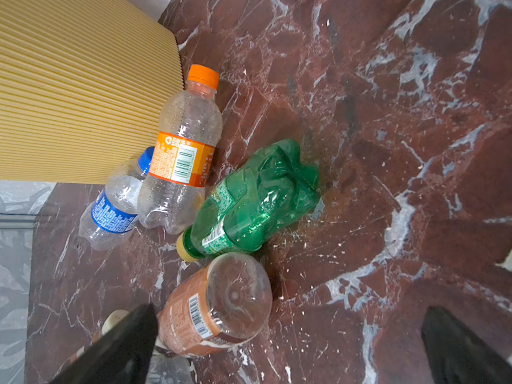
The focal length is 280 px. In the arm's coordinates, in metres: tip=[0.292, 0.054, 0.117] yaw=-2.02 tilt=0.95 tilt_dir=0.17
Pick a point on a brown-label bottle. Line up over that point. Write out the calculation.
Brown-label bottle: pixel (218, 304)
Going straight down, the gripper lands at: (387, 280)
Error right in the picture ≈ -0.092 m
Error up in the picture ≈ -0.014 m
Picture right, in the arm's axes = (cos(yaw), sin(yaw)) = (cos(-2.02), sin(-2.02)) = (-0.434, -0.901)
Picture up, in the arm's axes = (-sin(yaw), cos(yaw)) = (0.901, -0.434)
Move = error right × picture right + error up × picture up = -0.092 × (-0.434, -0.901) + (-0.014) × (0.901, -0.434) = (0.027, 0.089) m
New position = tip + move = (0.292, 0.054) + (0.027, 0.089) = (0.319, 0.143) m
Distance to move = √(0.027² + 0.089²) = 0.093 m
Lined up to begin with (within 0.02 m)? 0.093 ≥ 0.02, so no
